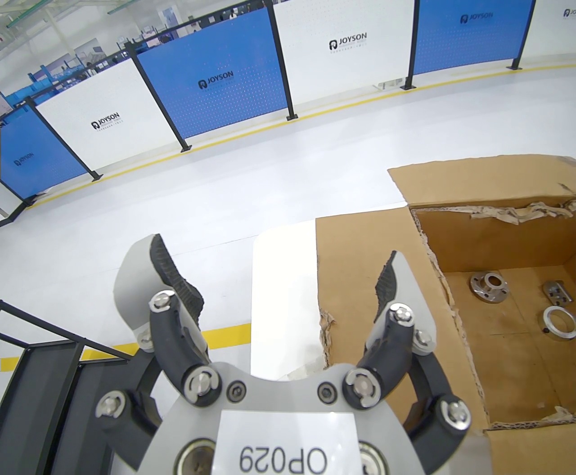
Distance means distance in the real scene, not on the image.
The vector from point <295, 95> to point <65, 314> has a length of 3.0 metres.
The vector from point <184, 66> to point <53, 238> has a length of 2.3 metres.
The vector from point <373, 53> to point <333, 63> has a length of 0.4 metres.
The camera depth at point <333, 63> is 2.3 metres.
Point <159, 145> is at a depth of 2.7 metres.
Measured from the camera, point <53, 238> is 2.1 metres away.
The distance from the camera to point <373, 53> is 2.2 metres.
